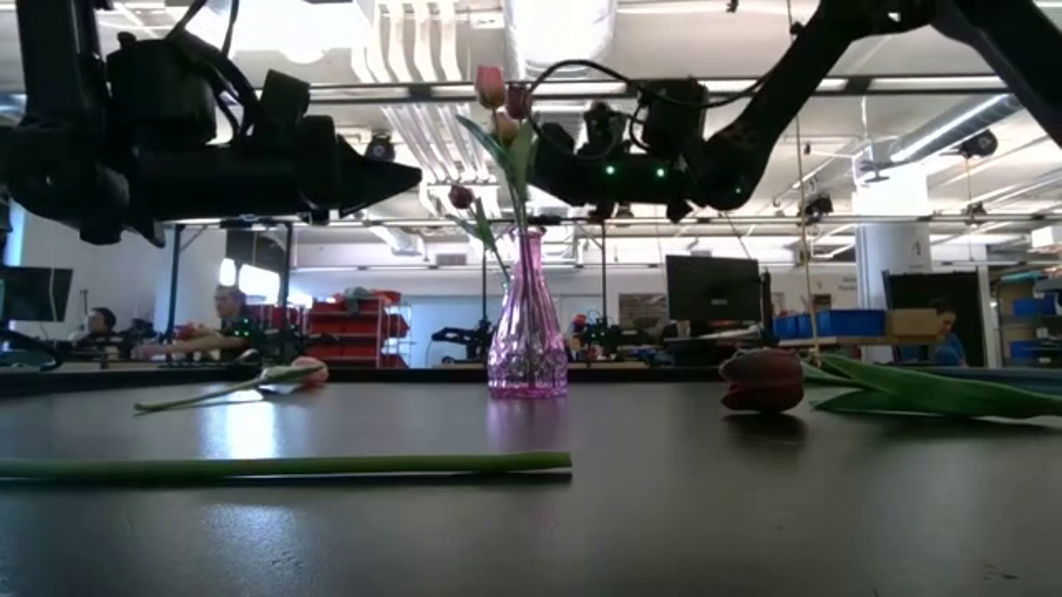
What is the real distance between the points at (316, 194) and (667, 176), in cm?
36.2
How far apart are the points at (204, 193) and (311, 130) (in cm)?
10.7
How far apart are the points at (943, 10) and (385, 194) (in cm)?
50.7
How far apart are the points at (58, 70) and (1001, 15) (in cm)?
72.1
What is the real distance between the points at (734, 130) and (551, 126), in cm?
18.5
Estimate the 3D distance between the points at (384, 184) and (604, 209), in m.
0.33
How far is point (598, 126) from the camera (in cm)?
61.3
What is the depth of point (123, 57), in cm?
41.0
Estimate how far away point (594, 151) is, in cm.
62.8
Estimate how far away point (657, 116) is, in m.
0.58
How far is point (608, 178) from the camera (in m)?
0.61
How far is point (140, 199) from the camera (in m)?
0.39
